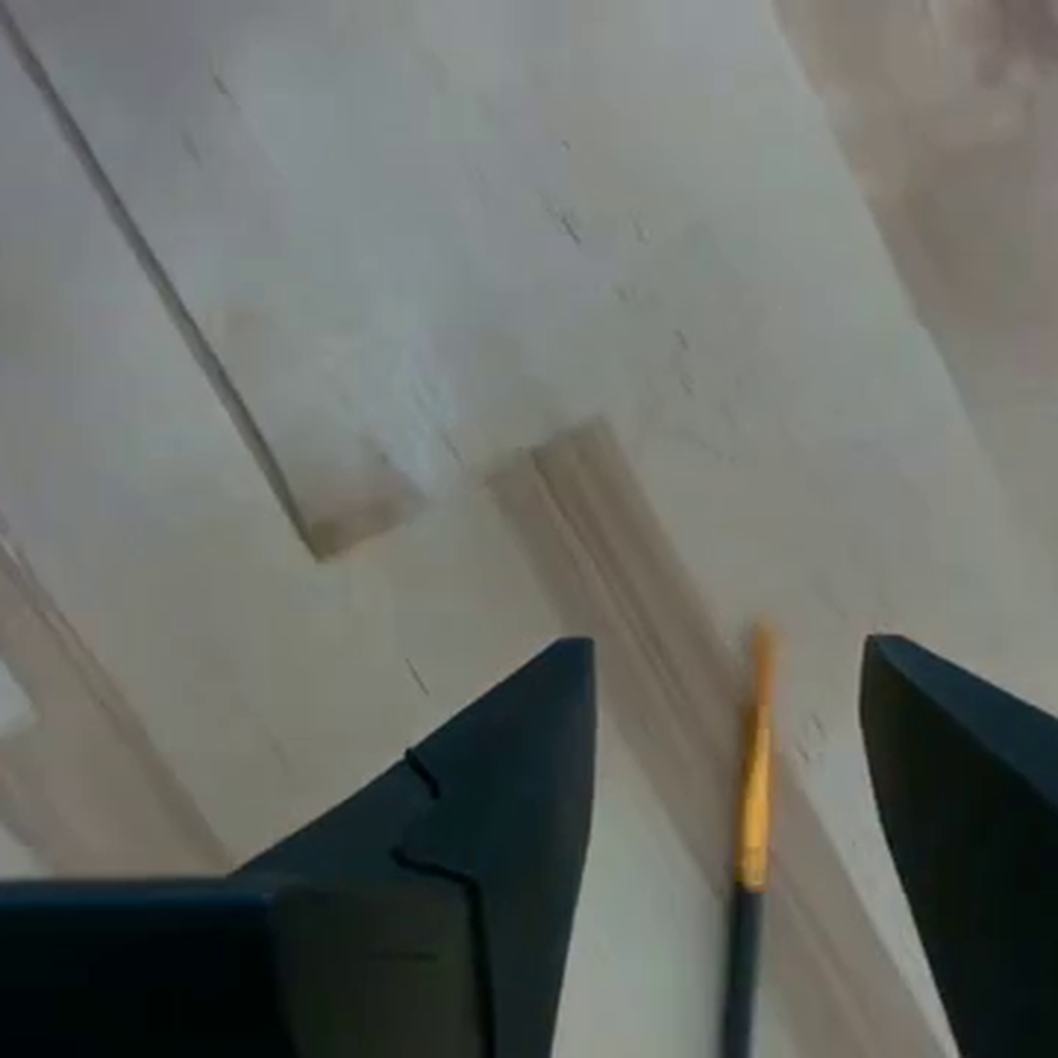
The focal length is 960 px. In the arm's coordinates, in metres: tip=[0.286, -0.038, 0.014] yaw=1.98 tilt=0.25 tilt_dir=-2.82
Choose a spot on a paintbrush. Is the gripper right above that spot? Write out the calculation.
Paintbrush: pixel (750, 800)
Going straight down, the gripper lands at: (732, 634)
Offset right in the image ≈ 0.003 m
Offset up in the image ≈ -0.024 m
Image right, in the arm's axes = (cos(yaw), sin(yaw)) = (cos(1.98), sin(1.98)) = (-0.398, 0.917)
Image up, in the arm's axes = (-sin(yaw), cos(yaw)) = (-0.917, -0.398)
Move = offset right * image right + offset up * image up = 0.003 * (-0.398, 0.917) + (-0.024) * (-0.917, -0.398) = (0.021, 0.012) m
Goal = tip + move = (0.286, -0.038) + (0.021, 0.012) = (0.307, -0.026) m
Length of the move = sqrt(0.021^2 + 0.012^2) = 0.024 m
Lined up (within 0.02 m)? 0.024 >= 0.02, so no
